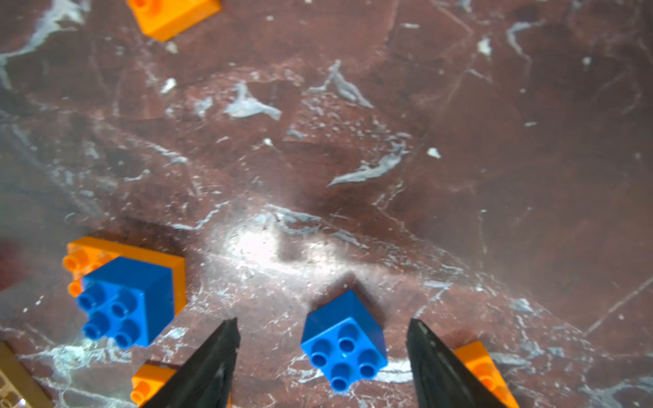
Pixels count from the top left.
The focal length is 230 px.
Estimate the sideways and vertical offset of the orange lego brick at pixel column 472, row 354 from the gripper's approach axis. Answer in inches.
3.1 in right, 1.3 in down
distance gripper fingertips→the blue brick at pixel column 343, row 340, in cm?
~2.1 cm
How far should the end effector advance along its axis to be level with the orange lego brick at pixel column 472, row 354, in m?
~0.011 m
